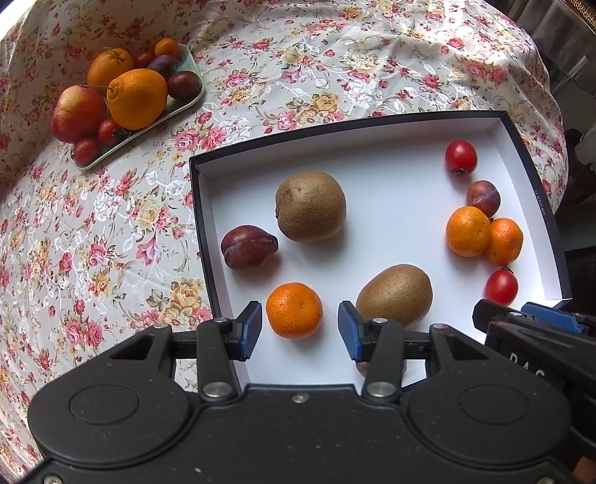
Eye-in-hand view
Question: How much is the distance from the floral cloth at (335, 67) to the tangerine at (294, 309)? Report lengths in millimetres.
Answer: 268 millimetres

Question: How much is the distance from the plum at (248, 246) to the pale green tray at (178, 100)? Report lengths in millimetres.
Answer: 201 millimetres

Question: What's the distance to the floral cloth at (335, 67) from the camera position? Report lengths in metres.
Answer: 0.274 metres

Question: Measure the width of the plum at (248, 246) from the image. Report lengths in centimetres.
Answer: 4.3 centimetres

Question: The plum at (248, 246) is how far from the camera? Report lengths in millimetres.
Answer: 196 millimetres

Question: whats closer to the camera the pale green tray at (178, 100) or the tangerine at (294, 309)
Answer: the tangerine

